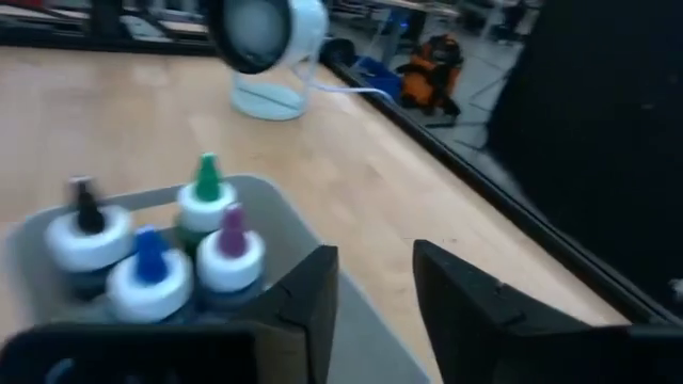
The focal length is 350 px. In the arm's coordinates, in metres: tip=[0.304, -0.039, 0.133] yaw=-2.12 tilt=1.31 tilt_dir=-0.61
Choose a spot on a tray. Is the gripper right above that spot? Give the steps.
Tray: pixel (374, 361)
Going straight down, the gripper lands: below the image
Offset right in the image: about 0.022 m
Offset up in the image: about 0.012 m
Image right, in the arm's axes = (cos(yaw), sin(yaw)) = (cos(-2.12), sin(-2.12)) = (-0.522, -0.853)
Image up, in the arm's axes = (-sin(yaw), cos(yaw)) = (0.853, -0.522)
Move = offset right * image right + offset up * image up = 0.022 * (-0.522, -0.853) + 0.012 * (0.853, -0.522) = (-0.001, -0.025) m
Target = tip + move = (0.304, -0.039) + (-0.001, -0.025) = (0.303, -0.064) m
Distance to move = sqrt((-0.001)^2 + (-0.025)^2) = 0.025 m
Lined up (within 0.02 m)? 0.025 >= 0.02, so no
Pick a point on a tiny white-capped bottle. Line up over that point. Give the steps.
Tiny white-capped bottle: pixel (231, 252)
Going straight down, the gripper lands: below the image
Offset right in the image: about -0.053 m
Offset up in the image: about 0.032 m
Image right, in the arm's axes = (cos(yaw), sin(yaw)) = (cos(-2.12), sin(-2.12)) = (-0.522, -0.853)
Image up, in the arm's axes = (-sin(yaw), cos(yaw)) = (0.853, -0.522)
Move = offset right * image right + offset up * image up = -0.053 * (-0.522, -0.853) + 0.032 * (0.853, -0.522) = (0.055, 0.029) m
Target = tip + move = (0.304, -0.039) + (0.055, 0.029) = (0.359, -0.010) m
Distance to move = sqrt(0.055^2 + 0.029^2) = 0.062 m
Lined up before the move (within 0.02 m)? 0.062 >= 0.02, so no
